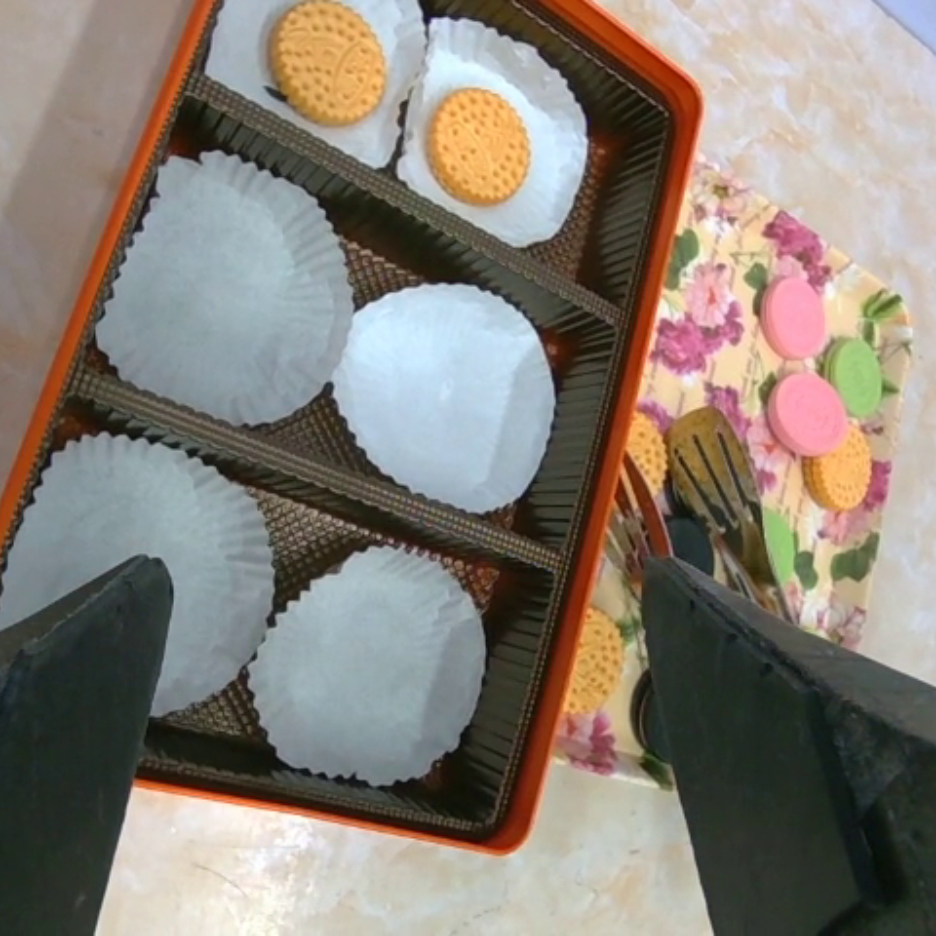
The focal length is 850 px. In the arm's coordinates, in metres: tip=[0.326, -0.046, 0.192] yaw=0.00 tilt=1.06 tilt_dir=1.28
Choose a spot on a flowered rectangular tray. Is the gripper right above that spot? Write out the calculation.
Flowered rectangular tray: pixel (747, 244)
Going straight down, the gripper lands at: (175, 571)
Error right in the image ≈ 0.290 m
Error up in the image ≈ 0.173 m
Image right, in the arm's axes = (cos(yaw), sin(yaw)) = (cos(0.00), sin(0.00)) = (1.000, 0.000)
Image up, in the arm's axes = (-sin(yaw), cos(yaw)) = (0.000, 1.000)
Move = error right × image right + error up × image up = 0.290 × (1.000, 0.000) + 0.173 × (0.000, 1.000) = (0.290, 0.173) m
Goal = tip + move = (0.326, -0.046) + (0.290, 0.173) = (0.616, 0.127) m
Distance to move = √(0.290² + 0.173²) = 0.338 m
Lined up (within 0.02 m)? 0.338 ≥ 0.02, so no
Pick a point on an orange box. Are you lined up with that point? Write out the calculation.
Orange box: pixel (597, 53)
Going straight down, the gripper lands at: (175, 571)
Error right in the image ≈ 0.156 m
Error up in the image ≈ 0.218 m
Image right, in the arm's axes = (cos(yaw), sin(yaw)) = (cos(0.00), sin(0.00)) = (1.000, 0.000)
Image up, in the arm's axes = (-sin(yaw), cos(yaw)) = (0.000, 1.000)
Move = error right × image right + error up × image up = 0.156 × (1.000, 0.000) + 0.218 × (0.000, 1.000) = (0.156, 0.218) m
Goal = tip + move = (0.326, -0.046) + (0.156, 0.218) = (0.482, 0.172) m
Distance to move = √(0.156² + 0.218²) = 0.268 m
Lined up (within 0.02 m)? 0.268 ≥ 0.02, so no
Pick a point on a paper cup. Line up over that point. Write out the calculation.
Paper cup: pixel (231, 307)
Going straight down, the gripper lands at: (175, 571)
Error right in the image ≈ 0.015 m
Error up in the image ≈ 0.099 m
Image right, in the arm's axes = (cos(yaw), sin(yaw)) = (cos(0.00), sin(0.00)) = (1.000, 0.000)
Image up, in the arm's axes = (-sin(yaw), cos(yaw)) = (0.000, 1.000)
Move = error right × image right + error up × image up = 0.015 × (1.000, 0.000) + 0.099 × (0.000, 1.000) = (0.015, 0.099) m
Goal = tip + move = (0.326, -0.046) + (0.015, 0.099) = (0.341, 0.053) m
Distance to move = √(0.015² + 0.099²) = 0.100 m
Already lined up (within 0.02 m)? 0.100 ≥ 0.02, so no
